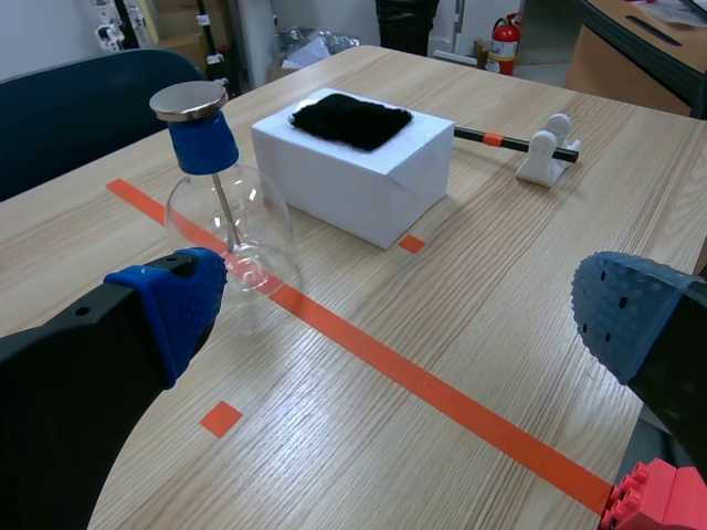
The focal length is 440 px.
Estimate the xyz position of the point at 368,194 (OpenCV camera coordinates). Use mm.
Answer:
(9, -65, 361)

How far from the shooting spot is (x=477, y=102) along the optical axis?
0.617m

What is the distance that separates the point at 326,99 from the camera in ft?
1.380

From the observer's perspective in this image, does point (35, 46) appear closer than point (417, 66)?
No

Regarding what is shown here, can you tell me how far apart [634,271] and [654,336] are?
0.045ft

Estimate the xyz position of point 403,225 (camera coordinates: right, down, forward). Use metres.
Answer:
(0.042, -0.043, 0.396)

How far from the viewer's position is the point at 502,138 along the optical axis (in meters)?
0.471

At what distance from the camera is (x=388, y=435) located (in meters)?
0.268

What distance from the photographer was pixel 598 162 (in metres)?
0.490

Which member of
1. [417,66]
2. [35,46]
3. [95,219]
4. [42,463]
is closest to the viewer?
[42,463]

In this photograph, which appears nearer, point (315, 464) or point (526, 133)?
point (315, 464)

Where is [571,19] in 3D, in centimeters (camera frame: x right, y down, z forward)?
(162.2, -192.2, 325.2)

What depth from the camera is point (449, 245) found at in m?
0.393

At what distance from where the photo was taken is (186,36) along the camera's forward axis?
2142 millimetres

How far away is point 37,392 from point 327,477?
215mm

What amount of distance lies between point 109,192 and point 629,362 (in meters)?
0.514

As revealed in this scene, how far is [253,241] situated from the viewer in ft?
1.018

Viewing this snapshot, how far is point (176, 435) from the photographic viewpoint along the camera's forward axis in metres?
0.271

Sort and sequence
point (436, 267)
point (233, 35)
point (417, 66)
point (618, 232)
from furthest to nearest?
point (233, 35) > point (417, 66) > point (618, 232) > point (436, 267)

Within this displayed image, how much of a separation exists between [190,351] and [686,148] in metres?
0.610

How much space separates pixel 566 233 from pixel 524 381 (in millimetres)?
175

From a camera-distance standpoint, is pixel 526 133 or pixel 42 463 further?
pixel 526 133

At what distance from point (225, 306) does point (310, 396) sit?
10.9cm
